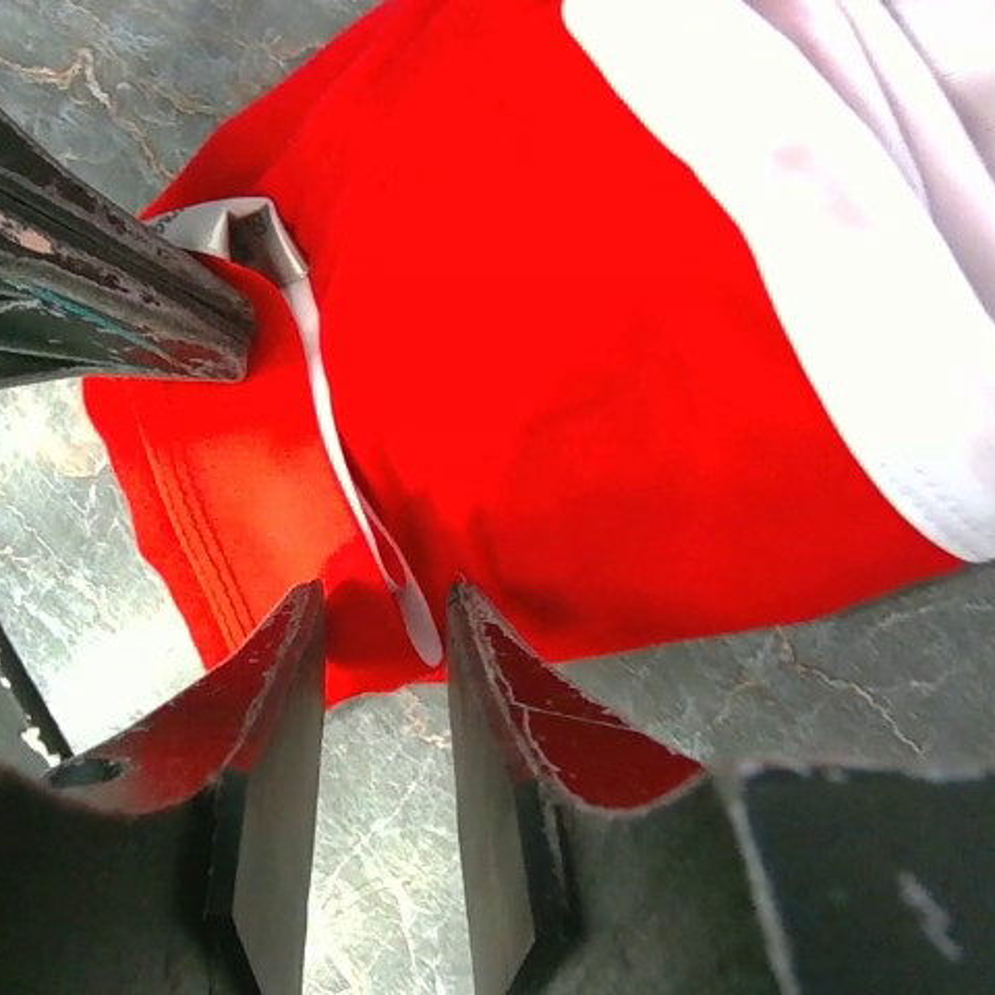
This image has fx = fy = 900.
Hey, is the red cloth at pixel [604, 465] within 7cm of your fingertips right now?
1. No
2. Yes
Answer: 2. Yes
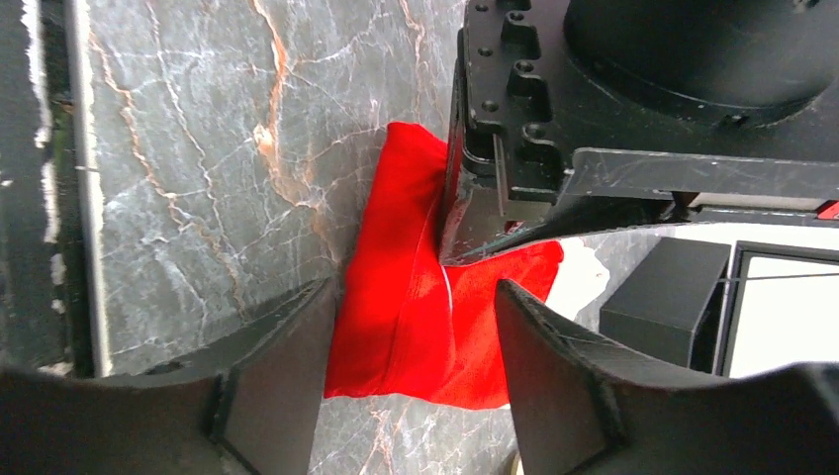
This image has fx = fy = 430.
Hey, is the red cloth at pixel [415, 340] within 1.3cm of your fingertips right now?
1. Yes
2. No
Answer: 2. No
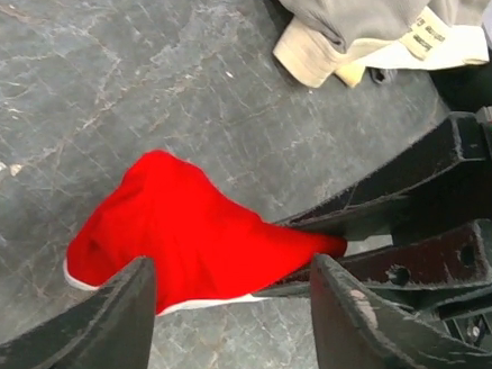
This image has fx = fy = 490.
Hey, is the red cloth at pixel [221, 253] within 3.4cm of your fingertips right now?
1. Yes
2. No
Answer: 2. No
